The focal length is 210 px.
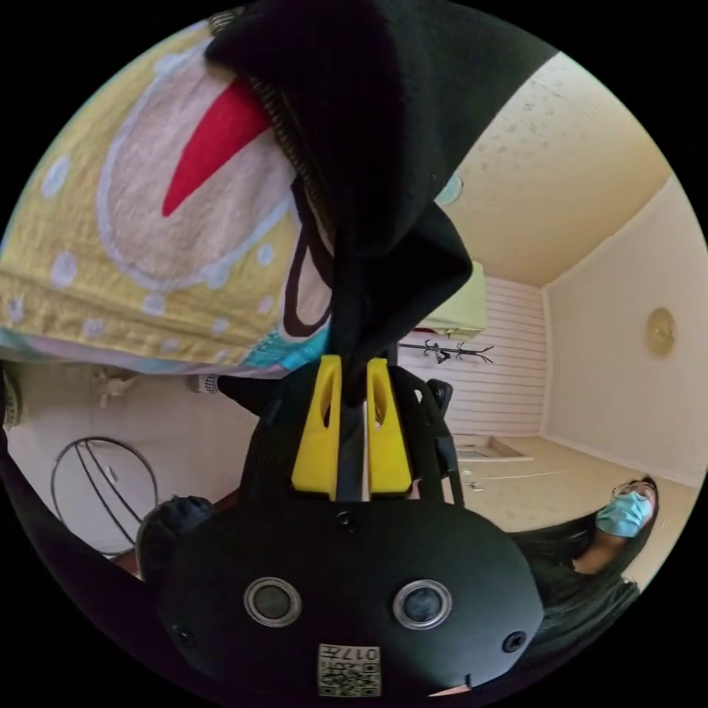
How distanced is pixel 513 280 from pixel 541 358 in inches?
46.94

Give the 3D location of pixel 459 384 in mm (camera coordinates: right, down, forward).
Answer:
(1264, 287, 2412)

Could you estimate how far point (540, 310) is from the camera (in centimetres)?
231.4

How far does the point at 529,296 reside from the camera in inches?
92.41

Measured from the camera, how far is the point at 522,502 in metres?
0.81

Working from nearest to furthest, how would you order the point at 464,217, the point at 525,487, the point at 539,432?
the point at 525,487 < the point at 464,217 < the point at 539,432

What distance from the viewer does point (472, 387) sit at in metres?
2.39

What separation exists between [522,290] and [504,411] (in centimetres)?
174.3

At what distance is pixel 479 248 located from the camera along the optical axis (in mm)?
1958

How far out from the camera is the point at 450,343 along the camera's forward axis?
7.781ft

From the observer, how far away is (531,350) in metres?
2.31

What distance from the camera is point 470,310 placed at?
82.22 inches

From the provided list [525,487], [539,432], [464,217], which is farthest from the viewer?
[539,432]

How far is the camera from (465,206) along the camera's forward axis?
55.71 inches

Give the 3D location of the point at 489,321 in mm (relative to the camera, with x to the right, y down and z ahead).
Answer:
(1733, -525, 2413)

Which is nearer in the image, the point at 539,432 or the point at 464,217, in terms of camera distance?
the point at 464,217

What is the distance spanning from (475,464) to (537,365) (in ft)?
6.39

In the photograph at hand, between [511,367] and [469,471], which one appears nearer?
[469,471]

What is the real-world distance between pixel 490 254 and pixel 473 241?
339 mm

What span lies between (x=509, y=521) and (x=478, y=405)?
1877mm

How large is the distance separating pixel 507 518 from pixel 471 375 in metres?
1.92

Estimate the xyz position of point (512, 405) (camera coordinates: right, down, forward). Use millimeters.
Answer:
(2052, 582, 2299)

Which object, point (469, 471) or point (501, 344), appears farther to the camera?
point (501, 344)
